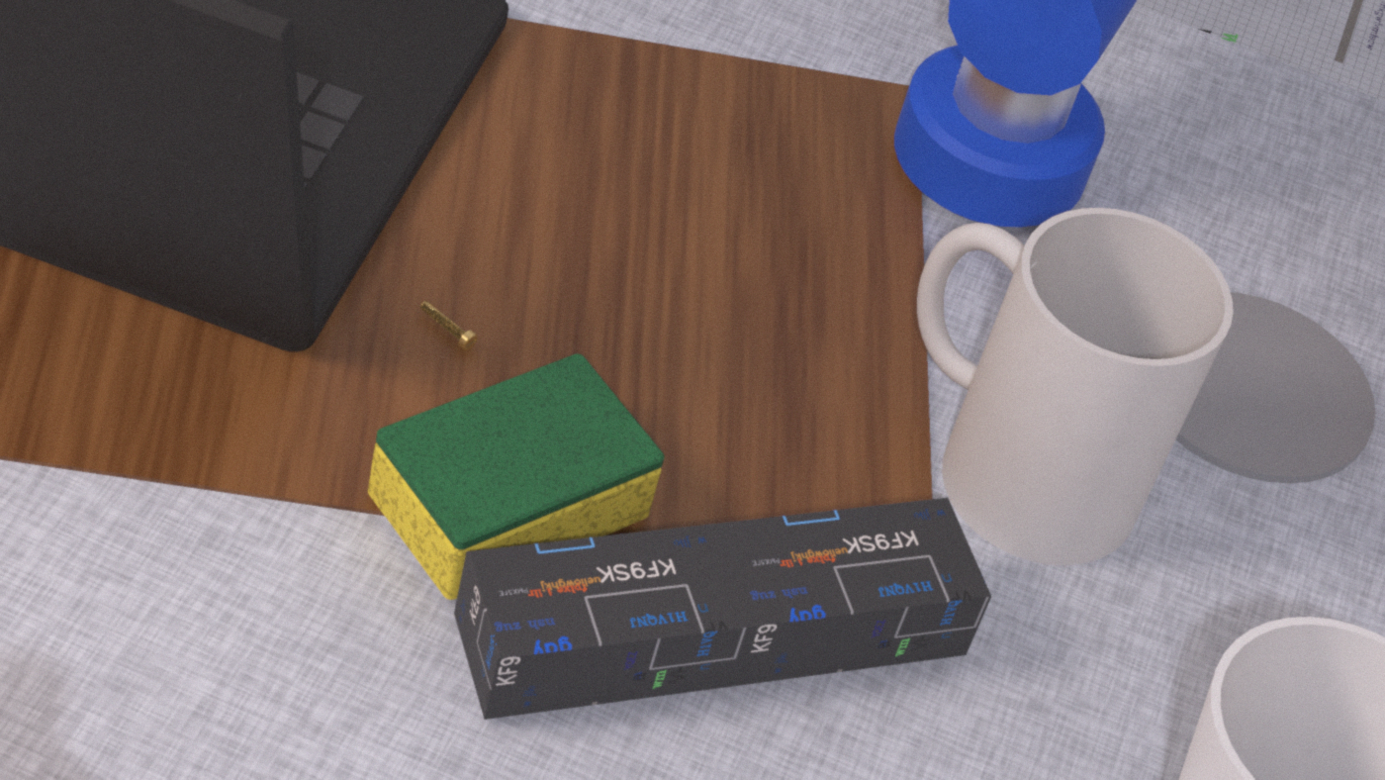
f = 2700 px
Question: What's the camera depth reading for the box located at 716,606, in mm?
Answer: 911 mm

Question: How far does the camera sit from the spot at pixel 329,9, in mm?
Answer: 1115 mm

Question: How far away does the bolt located at 453,329 sit from the point where this was shot, in mm?
Answer: 1017 mm

Question: Calculate the distance from the mug located at 1066,401 to the sponge located at 513,468. (Unit: mm)
Answer: 194 mm

Question: How far away does the sponge located at 513,468 sit from the point where this was shot, in mm?
Answer: 937 mm

Question: In this picture, how far from the camera is the mug located at 1066,401, in mm?
Answer: 943 mm

Question: How far does the camera sit from the spot at pixel 842,653, in mm?
Answer: 938 mm

